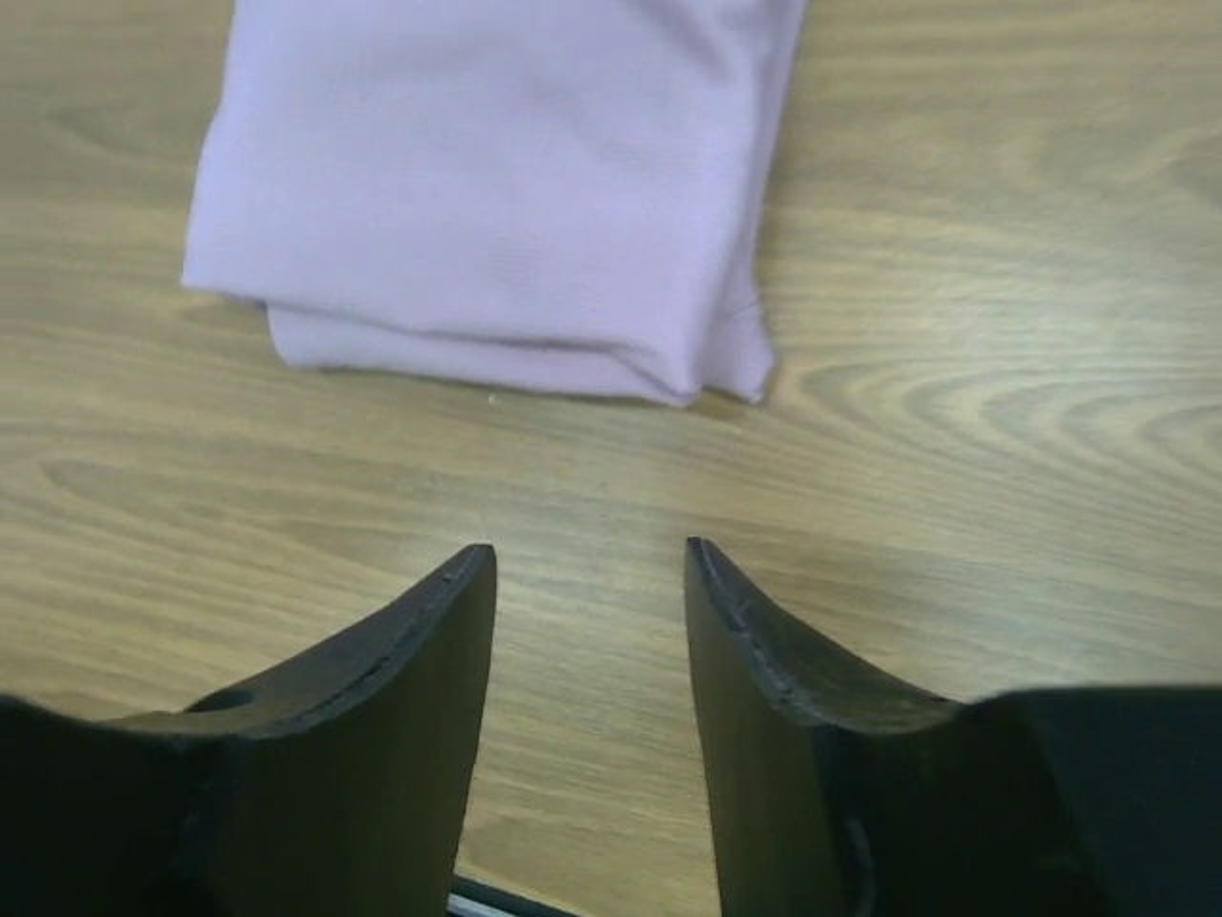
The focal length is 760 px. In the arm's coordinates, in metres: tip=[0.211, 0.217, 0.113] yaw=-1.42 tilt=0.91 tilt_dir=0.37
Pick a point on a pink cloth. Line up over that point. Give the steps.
Pink cloth: pixel (499, 191)
Where the gripper would land: (675, 528)
Error right in the picture ≈ -0.044 m
Error up in the picture ≈ 0.099 m
Picture right, in the arm's axes = (cos(yaw), sin(yaw)) = (cos(-1.42), sin(-1.42)) = (0.150, -0.989)
Picture up, in the arm's axes = (-sin(yaw), cos(yaw)) = (0.989, 0.150)
Move = error right × picture right + error up × picture up = -0.044 × (0.150, -0.989) + 0.099 × (0.989, 0.150) = (0.091, 0.058) m
New position = tip + move = (0.211, 0.217) + (0.091, 0.058) = (0.302, 0.275) m
Distance to move = √(0.091² + 0.058²) = 0.108 m
Lined up to begin with (within 0.02 m)? 0.108 ≥ 0.02, so no
